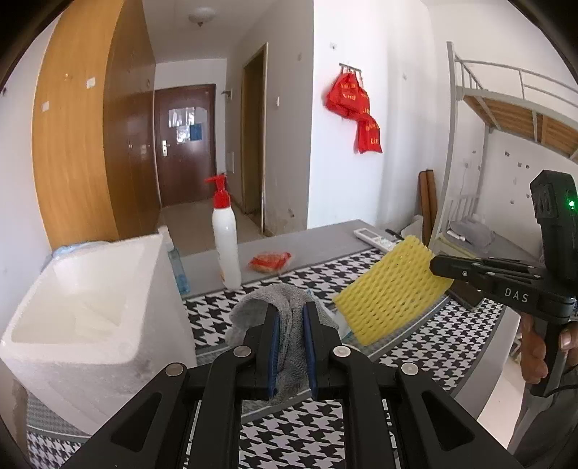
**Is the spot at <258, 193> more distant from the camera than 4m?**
No

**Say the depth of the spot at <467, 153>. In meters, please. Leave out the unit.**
1.54

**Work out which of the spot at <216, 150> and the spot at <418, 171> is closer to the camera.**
spot at <418, 171>

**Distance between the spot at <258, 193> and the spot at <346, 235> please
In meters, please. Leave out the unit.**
2.41

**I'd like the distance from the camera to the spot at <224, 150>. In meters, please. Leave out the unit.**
3.40

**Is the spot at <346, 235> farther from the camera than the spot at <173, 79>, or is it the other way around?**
spot at <173, 79>

